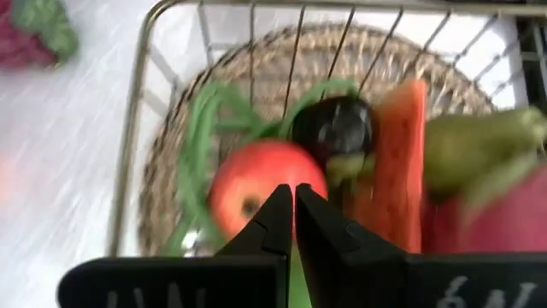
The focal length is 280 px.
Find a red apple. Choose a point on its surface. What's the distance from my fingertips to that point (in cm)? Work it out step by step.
Where the fingertips would meet: pixel (299, 199), depth ≈ 10.9 cm
Red apple: pixel (272, 162), depth ≈ 15.1 cm
Forward = object depth − fingertip depth = 15.1 − 10.9 = 4.2 cm
Right of the fingertips ≈ -1.1 cm
Down from the fingertips ≈ -1.3 cm
Straight-line distance = √(forward² + right² + down²) = √(4.2² + (-1.1)² + (-1.3)²) = 4.5 cm
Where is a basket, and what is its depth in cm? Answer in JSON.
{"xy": [306, 54], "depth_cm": 27.1}
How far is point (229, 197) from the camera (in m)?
0.149
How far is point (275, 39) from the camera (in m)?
0.275
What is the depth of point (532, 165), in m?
0.133
